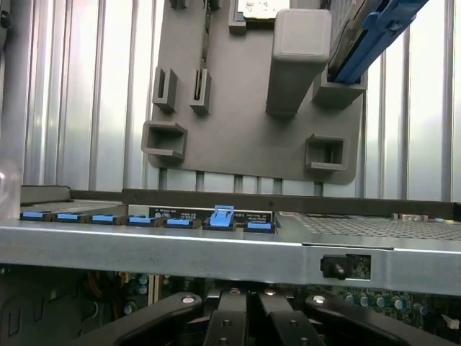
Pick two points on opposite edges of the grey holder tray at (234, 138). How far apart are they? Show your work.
Real size ≈ 15.2 cm
Edge pixels: (247, 174), (263, 29)
Apparent size = √((263 - 247)² + (174 - 29)²) = 146 px
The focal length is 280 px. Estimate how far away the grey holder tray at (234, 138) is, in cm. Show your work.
Distance from the camera = focal length × real size / apparent size = 280 × 15.2 / 146 = 29.2 cm
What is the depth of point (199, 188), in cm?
29.6
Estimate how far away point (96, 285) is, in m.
0.21
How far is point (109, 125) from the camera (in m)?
0.31
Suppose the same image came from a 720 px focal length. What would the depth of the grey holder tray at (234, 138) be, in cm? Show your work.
Distance from the camera = focal length × real size / apparent size = 720 × 15.2 / 146 = 75.0 cm
